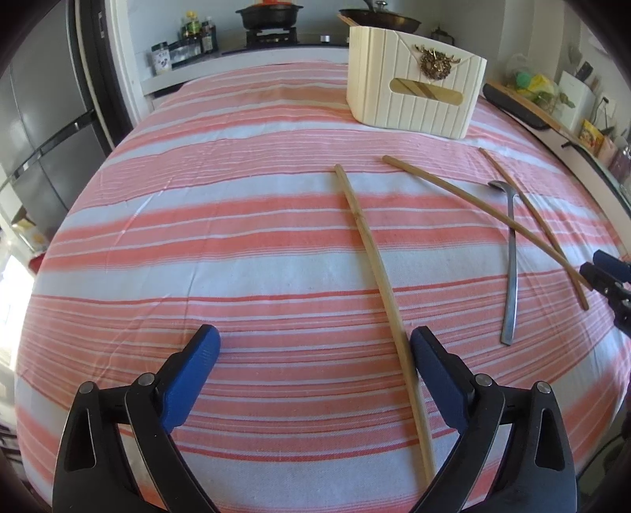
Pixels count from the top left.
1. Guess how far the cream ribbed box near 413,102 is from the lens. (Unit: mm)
219 mm
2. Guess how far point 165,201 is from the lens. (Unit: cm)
17.2 cm
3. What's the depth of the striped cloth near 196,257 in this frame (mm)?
140 mm
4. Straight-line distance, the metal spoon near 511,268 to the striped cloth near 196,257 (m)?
0.216 m
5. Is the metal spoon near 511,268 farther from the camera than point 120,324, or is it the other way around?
the metal spoon near 511,268
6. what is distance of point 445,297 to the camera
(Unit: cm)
12.5 cm
